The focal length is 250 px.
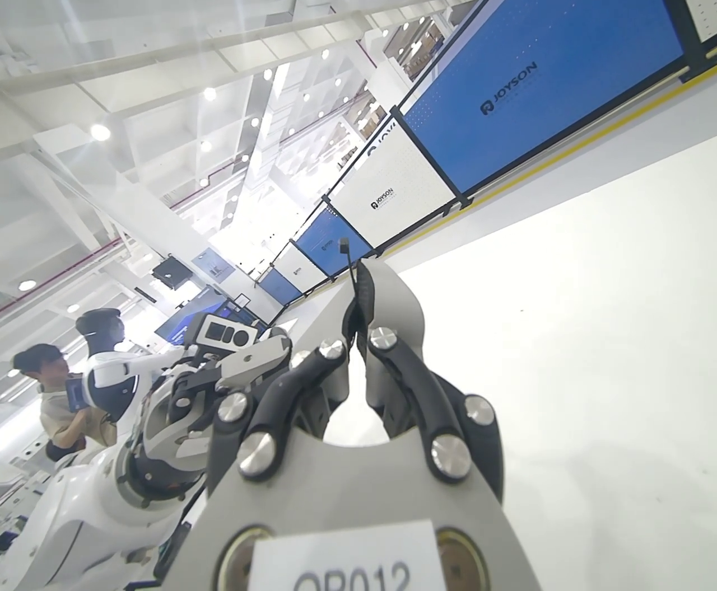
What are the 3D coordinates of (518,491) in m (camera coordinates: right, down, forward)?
(0.111, 0.168, 0.196)

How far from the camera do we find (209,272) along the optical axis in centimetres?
347.6

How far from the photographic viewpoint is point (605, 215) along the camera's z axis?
32.6 centimetres

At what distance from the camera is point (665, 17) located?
1.142 meters

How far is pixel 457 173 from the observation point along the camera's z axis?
1964mm

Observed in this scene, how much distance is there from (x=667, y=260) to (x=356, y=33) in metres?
5.851

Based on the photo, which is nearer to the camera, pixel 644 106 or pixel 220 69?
pixel 644 106

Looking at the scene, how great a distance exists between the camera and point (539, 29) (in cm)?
132.7

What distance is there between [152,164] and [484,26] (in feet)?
14.698

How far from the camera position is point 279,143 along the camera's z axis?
510.1cm

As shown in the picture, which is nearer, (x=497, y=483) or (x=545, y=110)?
(x=497, y=483)

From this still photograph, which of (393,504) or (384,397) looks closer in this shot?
(393,504)

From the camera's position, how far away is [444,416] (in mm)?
64

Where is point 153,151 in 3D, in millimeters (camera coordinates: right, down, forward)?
(-3143, -1777, 3518)

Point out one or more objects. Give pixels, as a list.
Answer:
- thin black plastic zip tie (349, 259)

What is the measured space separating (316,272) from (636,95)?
10.190ft

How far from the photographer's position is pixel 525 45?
1382 mm

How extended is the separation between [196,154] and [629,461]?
542.7 centimetres
